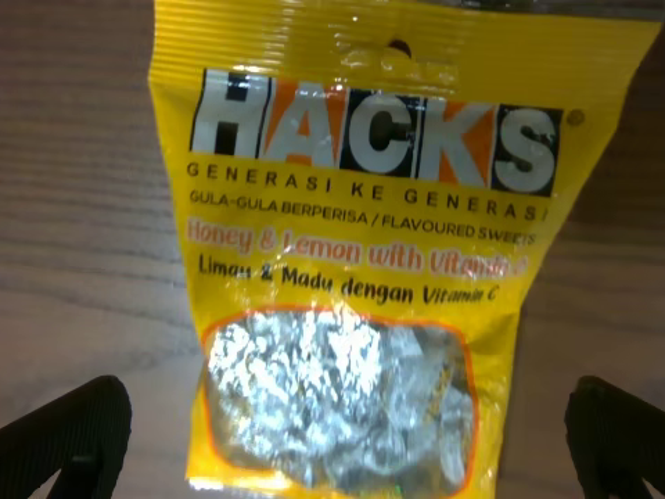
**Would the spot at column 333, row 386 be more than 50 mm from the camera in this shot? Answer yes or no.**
Yes.

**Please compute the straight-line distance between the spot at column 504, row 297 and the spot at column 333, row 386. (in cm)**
Approximately 5.1 cm.

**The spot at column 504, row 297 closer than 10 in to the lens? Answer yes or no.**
Yes.

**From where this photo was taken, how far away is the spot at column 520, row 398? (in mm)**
Approximately 153 mm.

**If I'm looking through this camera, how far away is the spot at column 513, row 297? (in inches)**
Approximately 4.6 in.

